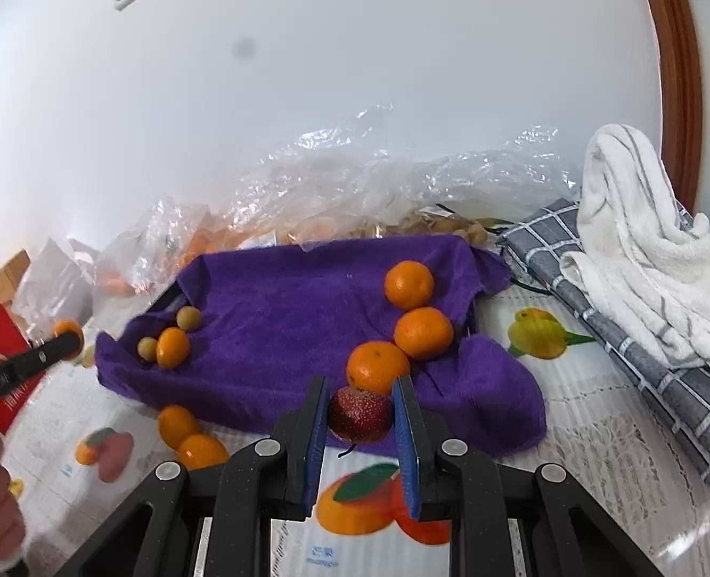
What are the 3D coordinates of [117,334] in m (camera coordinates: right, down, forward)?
(-0.312, 0.056, 0.346)

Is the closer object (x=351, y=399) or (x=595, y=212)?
(x=351, y=399)

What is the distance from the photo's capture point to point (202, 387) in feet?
0.66

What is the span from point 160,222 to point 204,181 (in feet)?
0.32

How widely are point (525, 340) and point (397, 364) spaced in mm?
112

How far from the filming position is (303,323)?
0.29 m

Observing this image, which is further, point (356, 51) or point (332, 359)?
point (356, 51)

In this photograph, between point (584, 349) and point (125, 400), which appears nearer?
point (584, 349)

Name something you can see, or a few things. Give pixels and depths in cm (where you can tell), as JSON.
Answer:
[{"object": "white towel", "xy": [647, 259]}, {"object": "plush purple towel", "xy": [301, 313], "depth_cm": 30.8}, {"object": "small dark-red speckled fruit", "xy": [360, 415], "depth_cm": 10.6}, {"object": "worktop", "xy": [594, 446], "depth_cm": 14.1}, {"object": "folded grey checked cloth", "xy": [674, 392]}]

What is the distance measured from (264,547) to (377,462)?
0.463ft

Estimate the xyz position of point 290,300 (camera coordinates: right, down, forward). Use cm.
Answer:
(-6.5, 1.2, 33.0)

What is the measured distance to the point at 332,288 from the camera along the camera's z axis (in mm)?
332

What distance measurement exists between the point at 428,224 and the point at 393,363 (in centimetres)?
20.6

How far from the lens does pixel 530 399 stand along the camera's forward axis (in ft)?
0.53

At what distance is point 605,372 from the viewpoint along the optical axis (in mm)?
183

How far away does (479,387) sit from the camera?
0.16m

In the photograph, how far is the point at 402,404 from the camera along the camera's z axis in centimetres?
9.9

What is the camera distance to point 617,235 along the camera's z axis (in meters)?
0.24
